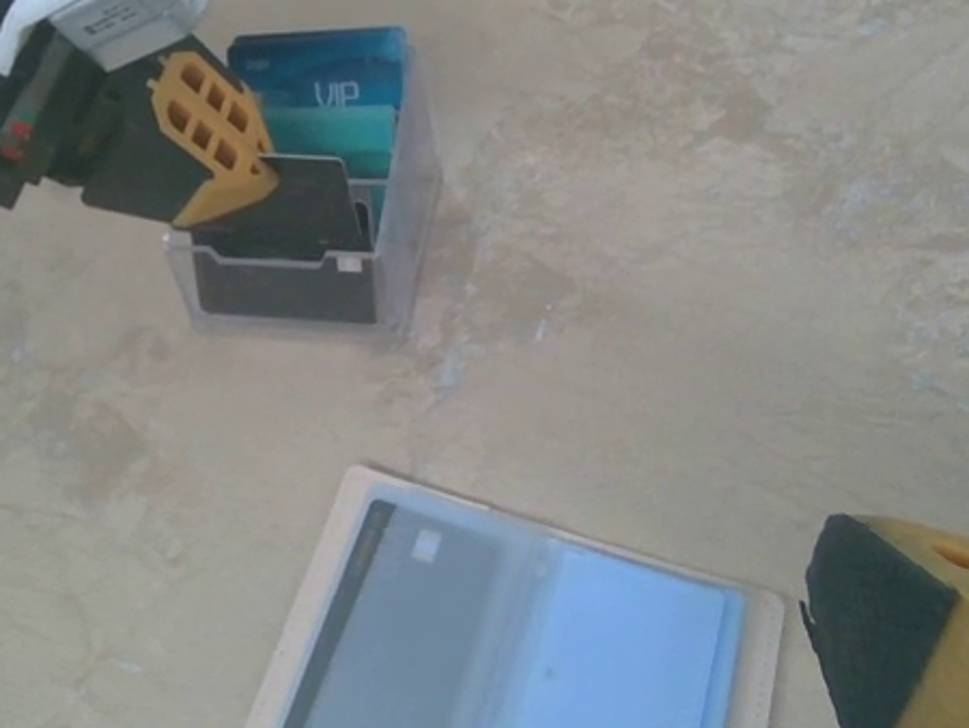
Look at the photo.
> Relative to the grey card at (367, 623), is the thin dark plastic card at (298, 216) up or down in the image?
up
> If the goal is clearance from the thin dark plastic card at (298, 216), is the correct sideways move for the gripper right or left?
right
